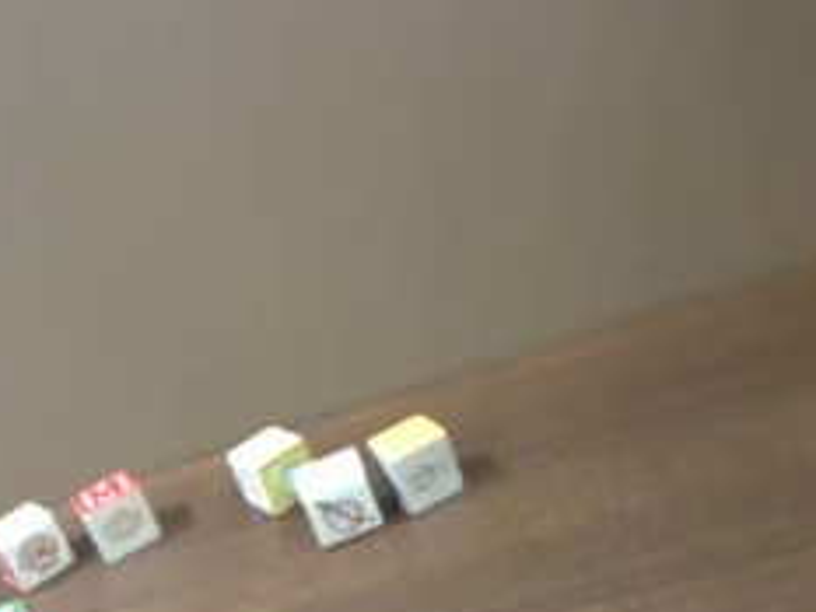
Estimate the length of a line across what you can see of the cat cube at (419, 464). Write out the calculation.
Real size ≈ 4.0 cm
Endpoints: (397, 423), (439, 499)
Size in pixels = √((439 - 397)² + (499 - 423)²) = 87 px
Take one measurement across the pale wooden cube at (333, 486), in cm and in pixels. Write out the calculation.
Real size ≈ 3.8 cm
Endpoints: (322, 458), (354, 536)
Size in pixels = √((354 - 322)² + (536 - 458)²) = 84 px
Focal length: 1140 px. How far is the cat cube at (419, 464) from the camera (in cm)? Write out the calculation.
Depth = focal length × real size / size in pixels = 1140 × 4.0 / 87 = 52.4 cm
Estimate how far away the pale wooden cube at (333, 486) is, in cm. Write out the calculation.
Depth = focal length × real size / size in pixels = 1140 × 3.8 / 84 = 51.6 cm
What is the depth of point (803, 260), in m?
0.644
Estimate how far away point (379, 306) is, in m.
0.628
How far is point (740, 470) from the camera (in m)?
0.477
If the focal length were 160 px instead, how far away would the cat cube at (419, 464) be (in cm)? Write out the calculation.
Depth = focal length × real size / size in pixels = 160 × 4.0 / 87 = 7.4 cm
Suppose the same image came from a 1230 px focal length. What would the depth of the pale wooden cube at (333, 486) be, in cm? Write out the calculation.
Depth = focal length × real size / size in pixels = 1230 × 3.8 / 84 = 55.6 cm
